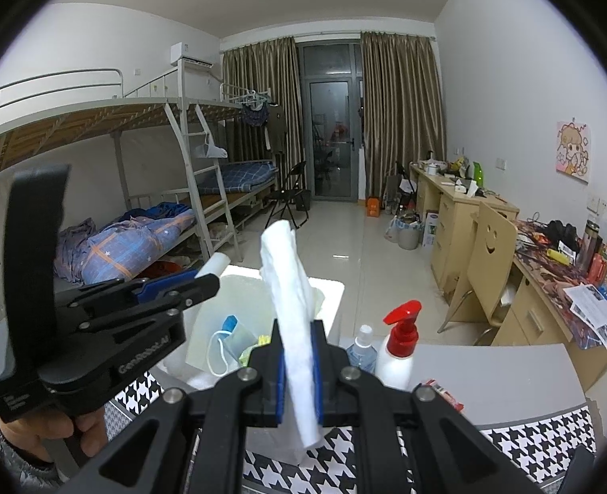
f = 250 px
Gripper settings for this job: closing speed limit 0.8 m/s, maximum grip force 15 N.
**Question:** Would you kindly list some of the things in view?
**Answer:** Bunk beds, curtains, desks, chairs, bottles, a white bin, a gripper

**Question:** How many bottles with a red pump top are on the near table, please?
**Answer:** One

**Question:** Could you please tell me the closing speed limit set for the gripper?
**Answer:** The gripper's closing speed limit is 0.8 m/s.

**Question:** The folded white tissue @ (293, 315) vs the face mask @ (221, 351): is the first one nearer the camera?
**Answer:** yes

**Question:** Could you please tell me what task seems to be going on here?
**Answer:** Putting trash in a bin

